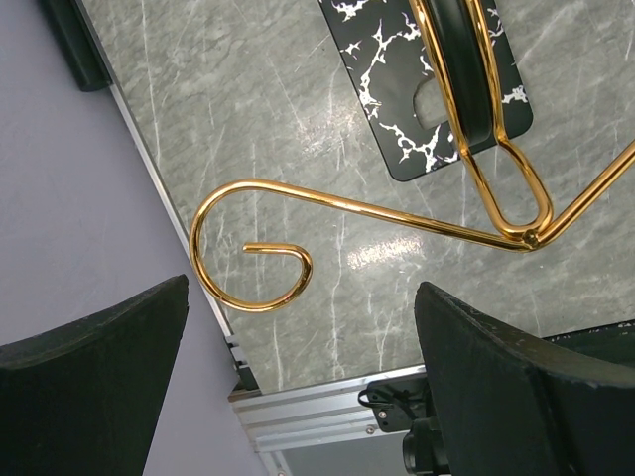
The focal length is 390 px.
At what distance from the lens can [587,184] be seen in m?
0.373

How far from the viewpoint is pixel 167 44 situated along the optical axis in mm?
438

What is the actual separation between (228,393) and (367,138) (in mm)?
400

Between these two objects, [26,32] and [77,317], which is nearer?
[77,317]

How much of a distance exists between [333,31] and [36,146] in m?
0.320

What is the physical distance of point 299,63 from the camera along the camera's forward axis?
40.8 cm

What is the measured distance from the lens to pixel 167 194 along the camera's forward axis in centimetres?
49.8

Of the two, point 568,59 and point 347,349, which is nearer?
point 568,59

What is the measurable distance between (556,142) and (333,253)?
252 millimetres

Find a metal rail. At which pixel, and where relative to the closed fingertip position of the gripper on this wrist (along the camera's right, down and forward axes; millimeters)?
[327, 407], offset (22, 204, 365)

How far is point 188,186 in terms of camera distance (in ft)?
1.576

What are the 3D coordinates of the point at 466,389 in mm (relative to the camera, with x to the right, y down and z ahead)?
(38, 37, 97)

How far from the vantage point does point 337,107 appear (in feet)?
1.350

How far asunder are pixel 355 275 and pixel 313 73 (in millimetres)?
228

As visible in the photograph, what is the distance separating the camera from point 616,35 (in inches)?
13.26

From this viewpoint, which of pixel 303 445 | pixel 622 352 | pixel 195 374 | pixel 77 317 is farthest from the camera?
pixel 303 445

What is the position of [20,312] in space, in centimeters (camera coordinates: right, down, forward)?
(-25.4, 6.2, 32.9)

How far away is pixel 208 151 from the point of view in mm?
461
